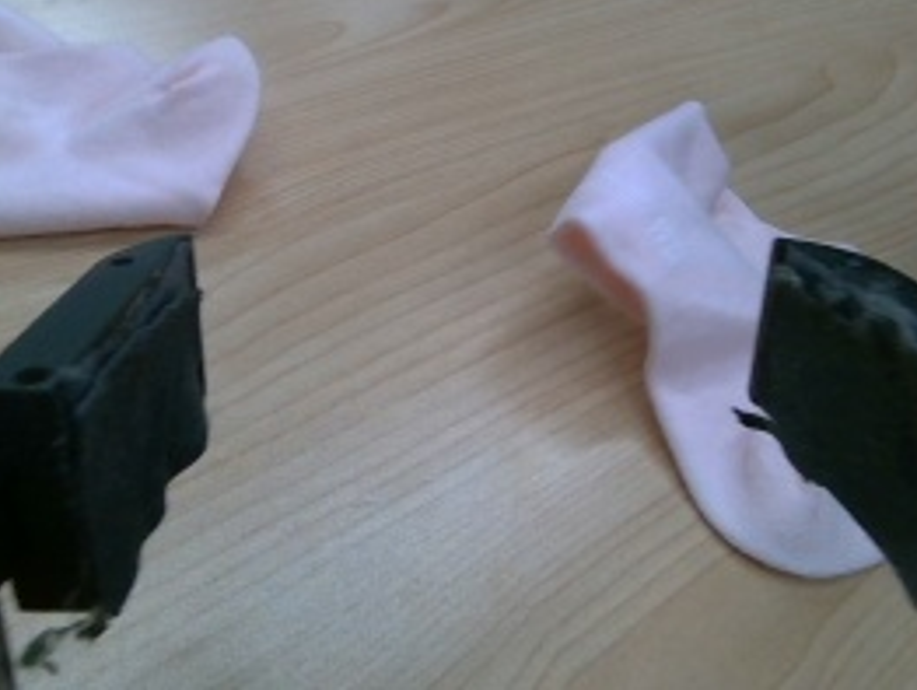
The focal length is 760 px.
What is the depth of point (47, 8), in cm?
25.8
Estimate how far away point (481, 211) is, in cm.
22.2
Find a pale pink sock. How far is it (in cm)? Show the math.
Pixel: (656, 232)
Edge pixels: (615, 146), (850, 572)
Span in pixels = √((850 - 615)² + (572 - 146)²) = 487 px
Physical span ≈ 10.7 cm
Depth = focal length · physical span / span in pixels = 760 · 10.7 / 487 = 16.7 cm
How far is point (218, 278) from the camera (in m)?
0.188
